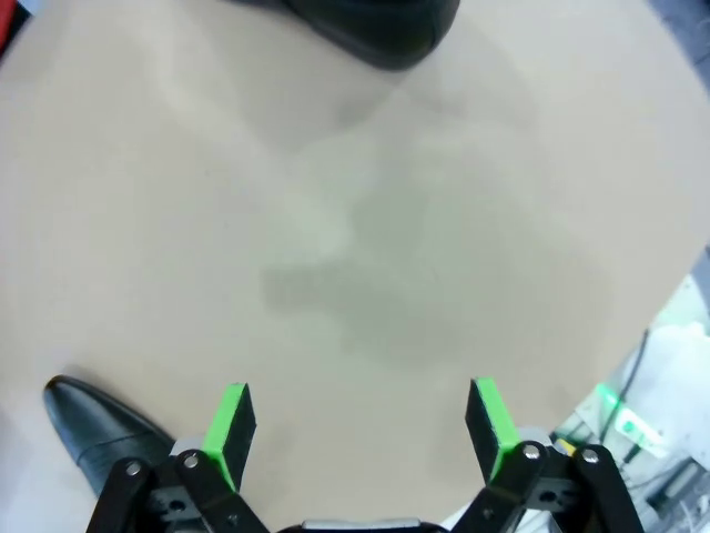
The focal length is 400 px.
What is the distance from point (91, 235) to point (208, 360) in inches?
5.23

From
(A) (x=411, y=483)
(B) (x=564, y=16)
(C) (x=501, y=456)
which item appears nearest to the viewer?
(C) (x=501, y=456)

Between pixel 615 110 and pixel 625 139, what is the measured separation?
0.024 metres

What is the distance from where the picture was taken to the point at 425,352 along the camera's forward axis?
0.922ft

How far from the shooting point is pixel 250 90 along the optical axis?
246 millimetres

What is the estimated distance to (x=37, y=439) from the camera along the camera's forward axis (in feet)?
0.968

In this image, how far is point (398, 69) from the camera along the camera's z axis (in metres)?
0.244

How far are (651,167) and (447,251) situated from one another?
19.4 cm

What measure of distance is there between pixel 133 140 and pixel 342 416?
257 mm

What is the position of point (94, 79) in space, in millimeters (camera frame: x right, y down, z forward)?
(-202, -151, 238)

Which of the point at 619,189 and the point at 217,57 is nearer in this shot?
the point at 217,57

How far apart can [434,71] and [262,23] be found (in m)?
0.124

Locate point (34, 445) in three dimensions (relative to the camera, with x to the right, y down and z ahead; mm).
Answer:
(-337, 180, 297)

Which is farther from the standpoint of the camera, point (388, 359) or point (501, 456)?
point (388, 359)

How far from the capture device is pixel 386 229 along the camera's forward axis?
0.868ft

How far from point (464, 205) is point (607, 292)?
141mm

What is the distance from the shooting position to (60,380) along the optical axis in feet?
0.861

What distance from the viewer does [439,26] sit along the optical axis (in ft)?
0.592

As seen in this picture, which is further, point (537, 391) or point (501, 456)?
point (537, 391)

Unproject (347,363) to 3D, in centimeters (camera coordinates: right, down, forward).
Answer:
(-0.5, 6.4, 28.2)

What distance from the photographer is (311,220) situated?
0.263 m

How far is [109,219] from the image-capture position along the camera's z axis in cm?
25.9

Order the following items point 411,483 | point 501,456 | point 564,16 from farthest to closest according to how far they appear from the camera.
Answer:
1. point 411,483
2. point 564,16
3. point 501,456
